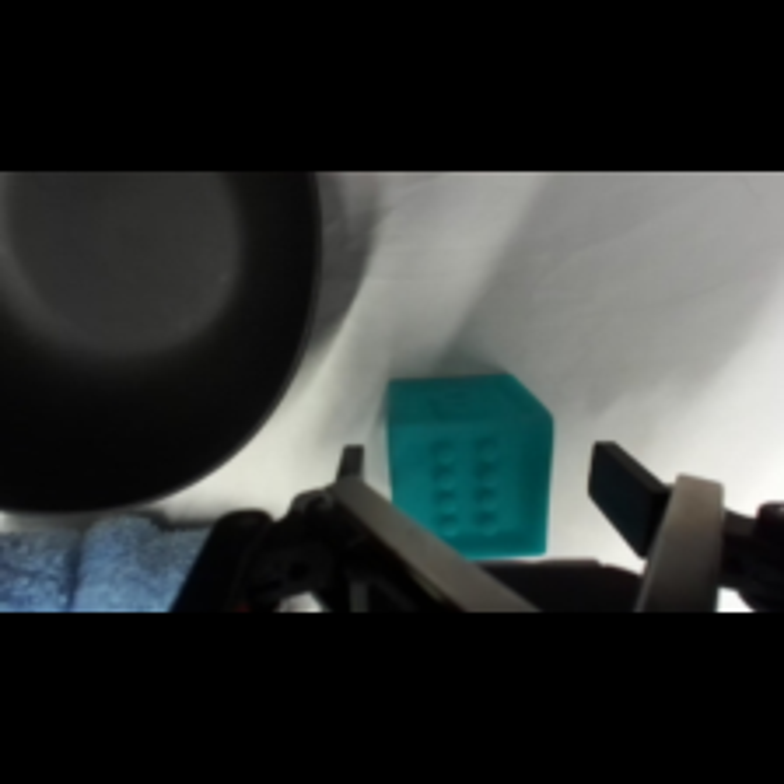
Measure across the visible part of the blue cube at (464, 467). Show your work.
Real span ~ 5.2 cm
Edge pixels: (390, 467), (551, 467)
Span in the image = 551 - 390 = 161 px
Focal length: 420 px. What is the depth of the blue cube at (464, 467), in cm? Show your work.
Distance = focal length * real span / span in the image = 420 * 5.2 / 161 = 13.6 cm
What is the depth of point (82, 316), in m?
0.171
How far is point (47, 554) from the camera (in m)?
0.162
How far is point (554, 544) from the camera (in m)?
0.204
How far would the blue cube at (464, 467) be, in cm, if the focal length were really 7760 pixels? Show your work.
Distance = focal length * real span / span in the image = 7760 * 5.2 / 161 = 250.6 cm
